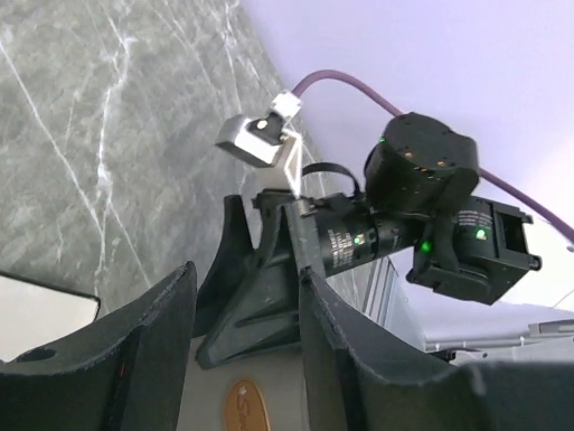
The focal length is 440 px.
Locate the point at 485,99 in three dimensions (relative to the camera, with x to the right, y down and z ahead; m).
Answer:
(0.279, -0.164, 0.633)

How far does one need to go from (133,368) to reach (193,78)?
43.9cm

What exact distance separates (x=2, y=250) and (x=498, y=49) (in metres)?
0.611

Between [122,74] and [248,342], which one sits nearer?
[248,342]

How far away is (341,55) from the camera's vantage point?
0.654m

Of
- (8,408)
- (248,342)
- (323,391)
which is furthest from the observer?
(248,342)

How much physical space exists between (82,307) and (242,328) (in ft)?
0.350

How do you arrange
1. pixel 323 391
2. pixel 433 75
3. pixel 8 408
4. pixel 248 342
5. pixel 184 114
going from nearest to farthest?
pixel 8 408 < pixel 323 391 < pixel 248 342 < pixel 184 114 < pixel 433 75

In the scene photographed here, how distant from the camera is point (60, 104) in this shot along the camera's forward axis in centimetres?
32.8

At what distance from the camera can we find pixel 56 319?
268 millimetres

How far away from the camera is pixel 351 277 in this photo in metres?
0.710

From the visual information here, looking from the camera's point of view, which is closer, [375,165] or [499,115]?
[375,165]

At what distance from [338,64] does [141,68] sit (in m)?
0.343

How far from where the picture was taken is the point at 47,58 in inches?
12.88

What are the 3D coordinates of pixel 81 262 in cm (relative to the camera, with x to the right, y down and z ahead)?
(-15.2, 3.5, 31.3)

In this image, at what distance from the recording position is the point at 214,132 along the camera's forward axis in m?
0.487

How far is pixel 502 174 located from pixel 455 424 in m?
0.733

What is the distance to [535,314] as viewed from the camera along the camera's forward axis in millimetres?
837

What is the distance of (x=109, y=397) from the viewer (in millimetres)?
68

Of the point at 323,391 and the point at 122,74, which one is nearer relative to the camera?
the point at 323,391

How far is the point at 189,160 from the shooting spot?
44.2 cm

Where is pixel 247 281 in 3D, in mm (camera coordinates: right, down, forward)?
(-26, 44, 291)

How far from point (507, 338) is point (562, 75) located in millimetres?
521
